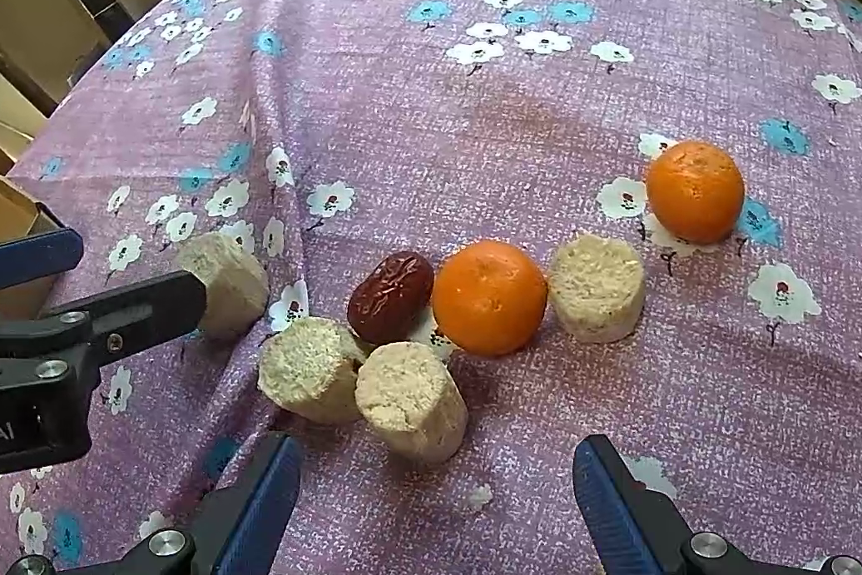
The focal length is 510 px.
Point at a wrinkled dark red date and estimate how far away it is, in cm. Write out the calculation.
Pixel: (383, 309)
Edges: (365, 340), (414, 253)
Span in pixels = √((414 − 365)² + (340 − 253)²) = 100 px
Actual span ≈ 3.1 cm
Distance = focal length × actual span ÷ span in pixels = 510 × 3.1 ÷ 100 = 15.8 cm
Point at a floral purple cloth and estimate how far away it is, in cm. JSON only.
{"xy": [439, 57], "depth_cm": 23.0}
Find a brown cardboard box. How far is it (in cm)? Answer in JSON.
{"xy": [0, 208], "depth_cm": 29.3}
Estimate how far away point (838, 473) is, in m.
0.113
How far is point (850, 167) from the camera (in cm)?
15.4
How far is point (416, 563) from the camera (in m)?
0.136
